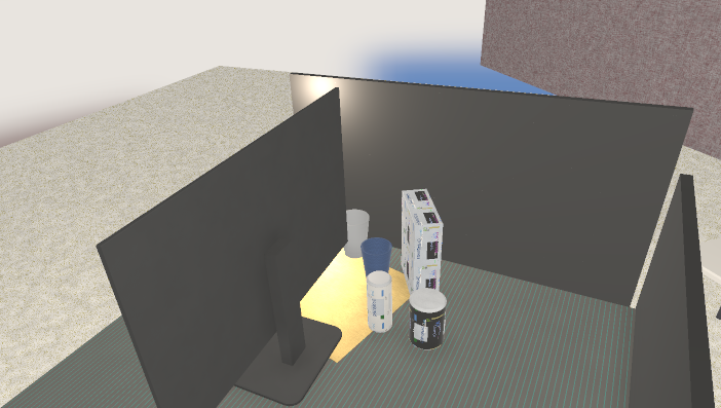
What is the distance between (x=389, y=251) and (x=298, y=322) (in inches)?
11.68

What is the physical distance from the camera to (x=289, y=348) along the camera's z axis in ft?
3.111

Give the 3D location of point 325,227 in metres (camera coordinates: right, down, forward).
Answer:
(-0.078, 0.052, 1.068)

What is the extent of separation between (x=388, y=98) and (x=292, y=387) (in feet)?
2.873

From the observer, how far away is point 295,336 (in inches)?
37.78

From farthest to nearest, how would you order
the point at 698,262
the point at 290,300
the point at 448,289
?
the point at 448,289, the point at 290,300, the point at 698,262

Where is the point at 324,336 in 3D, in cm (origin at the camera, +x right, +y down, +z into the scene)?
(-7.8, 28.4, 104.1)

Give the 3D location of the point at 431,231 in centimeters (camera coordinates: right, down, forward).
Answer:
(14.9, 5.9, 103.9)

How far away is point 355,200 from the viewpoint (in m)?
1.691

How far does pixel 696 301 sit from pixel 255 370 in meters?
0.743

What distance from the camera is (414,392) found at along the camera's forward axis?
923 mm

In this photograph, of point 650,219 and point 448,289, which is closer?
point 448,289

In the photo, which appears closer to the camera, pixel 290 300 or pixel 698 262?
pixel 698 262

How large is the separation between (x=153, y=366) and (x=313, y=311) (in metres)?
0.518

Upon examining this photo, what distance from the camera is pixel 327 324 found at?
3.522 feet

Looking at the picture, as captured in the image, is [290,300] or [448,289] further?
[448,289]

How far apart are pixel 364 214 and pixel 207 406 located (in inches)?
25.99

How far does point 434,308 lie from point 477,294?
0.782 ft

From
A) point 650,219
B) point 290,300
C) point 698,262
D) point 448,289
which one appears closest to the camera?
point 698,262

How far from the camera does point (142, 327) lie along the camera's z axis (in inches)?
23.85

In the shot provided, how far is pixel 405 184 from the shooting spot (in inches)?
61.73

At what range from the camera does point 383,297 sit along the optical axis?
1008 millimetres

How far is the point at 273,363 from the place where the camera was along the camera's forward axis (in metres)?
0.979
